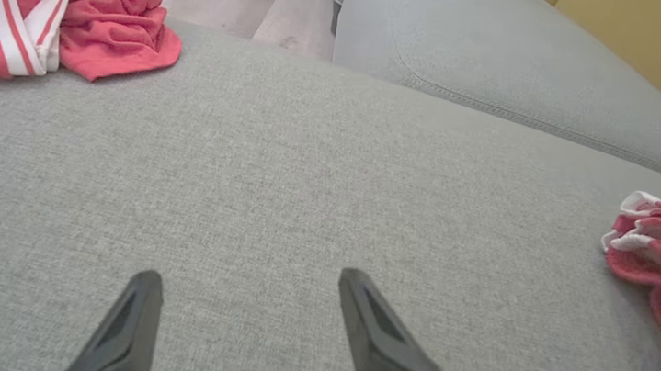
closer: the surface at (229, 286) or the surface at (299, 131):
The surface at (229, 286).
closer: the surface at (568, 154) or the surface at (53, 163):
The surface at (53, 163).
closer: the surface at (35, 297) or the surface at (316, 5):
The surface at (35, 297).
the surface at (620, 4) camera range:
128.5cm.
